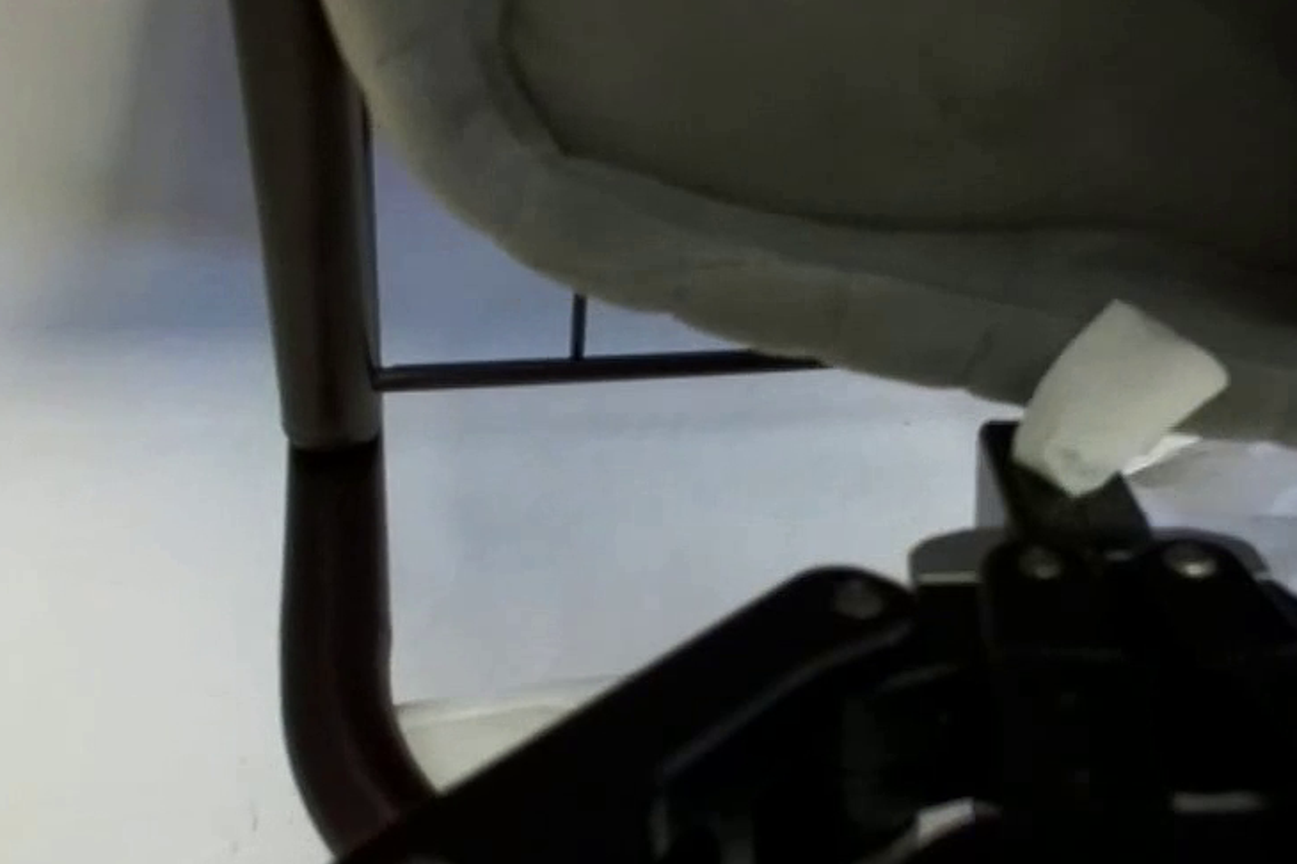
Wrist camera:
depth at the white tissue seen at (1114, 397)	6.0 inches.
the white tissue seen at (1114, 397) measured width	0.6 inches.
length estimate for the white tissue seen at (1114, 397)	0.9 inches.
